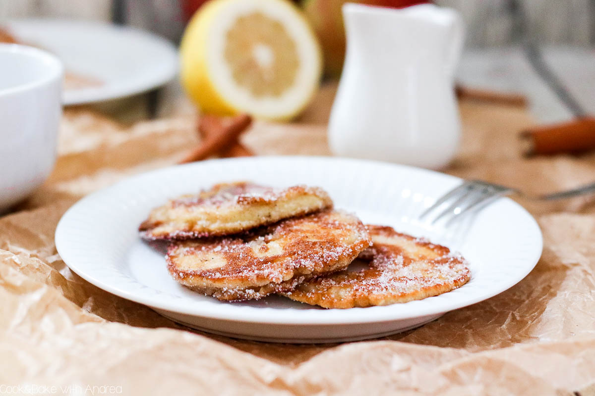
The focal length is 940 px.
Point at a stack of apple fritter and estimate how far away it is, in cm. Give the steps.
Position in the image: (294, 248)
Edge pixels: (139, 226), (467, 276)
Apparent size = √((467 - 139)² + (276 - 226)²) = 332 px
Real size ≈ 12.2 cm
Depth = focal length · real size / apparent size = 940 · 12.2 / 332 = 34.5 cm
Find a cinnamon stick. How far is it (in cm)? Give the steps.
Position in the image: (219, 139)
Edge pixels: (182, 163), (251, 118)
Apparent size = √((251 - 182)² + (163 - 118)²) = 82 px
Real size ≈ 4.4 cm
Depth = focal length · real size / apparent size = 940 · 4.4 / 82 = 50.4 cm
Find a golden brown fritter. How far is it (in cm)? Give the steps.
Position in the image: (268, 256)
Edge pixels: (172, 274), (368, 235)
Apparent size = √((368 - 172)² + (274 - 235)²) = 200 px
Real size ≈ 7.1 cm
Depth = focal length · real size / apparent size = 940 · 7.1 / 200 = 33.4 cm
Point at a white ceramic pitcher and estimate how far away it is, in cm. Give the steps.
Position in the image: (398, 86)
Edge pixels: (390, 161), (407, 8)
Apparent size = √((407 - 390)² + (161 - 8)²) = 154 px
Real size ≈ 8.0 cm
Depth = focal length · real size / apparent size = 940 · 8.0 / 154 = 48.8 cm
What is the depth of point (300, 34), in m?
0.620
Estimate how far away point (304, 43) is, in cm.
62.0
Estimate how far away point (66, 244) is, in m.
0.351
